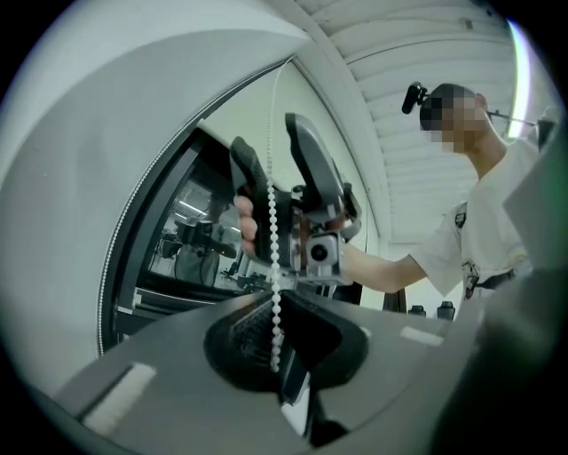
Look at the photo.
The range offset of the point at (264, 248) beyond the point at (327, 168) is 2.6 cm.
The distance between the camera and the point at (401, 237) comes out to 269.1 cm.
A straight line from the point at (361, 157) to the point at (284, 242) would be 146.3 cm long.
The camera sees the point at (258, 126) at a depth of 32.8 cm.
